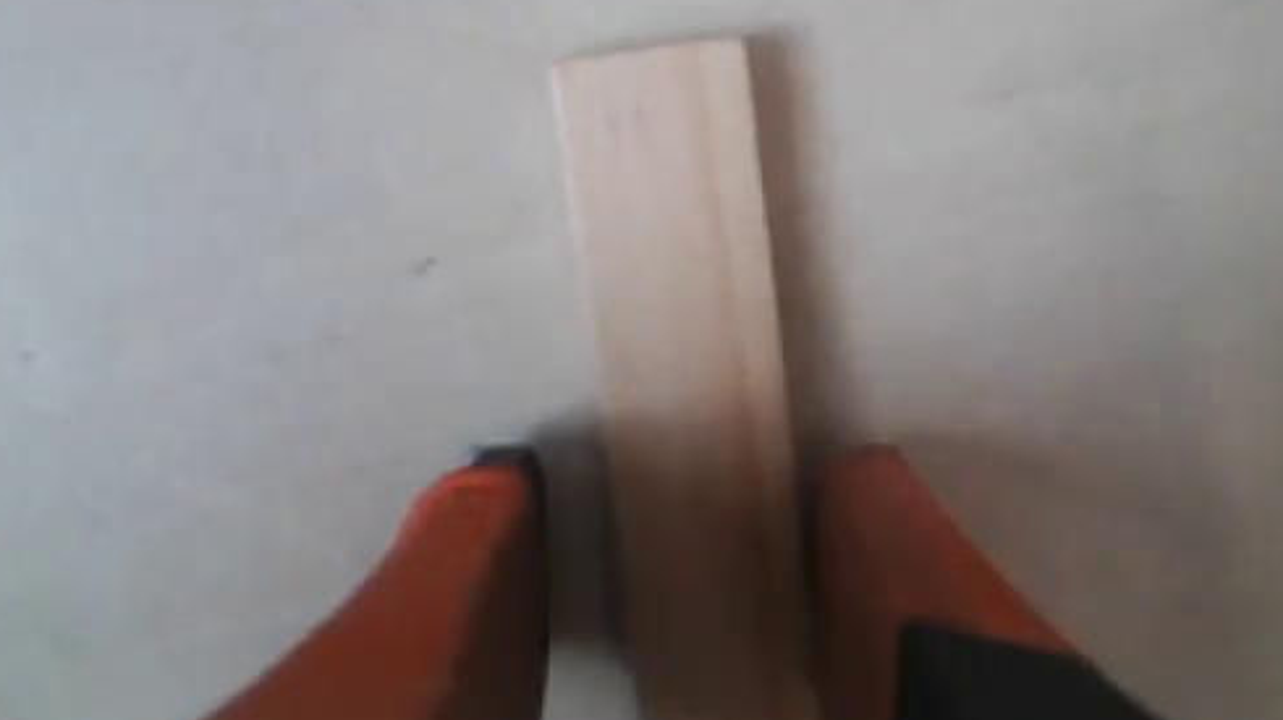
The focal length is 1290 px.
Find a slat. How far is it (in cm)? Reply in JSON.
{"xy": [658, 119], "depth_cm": 11.6}
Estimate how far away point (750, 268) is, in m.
0.116
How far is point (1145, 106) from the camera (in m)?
0.119
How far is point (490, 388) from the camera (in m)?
0.120
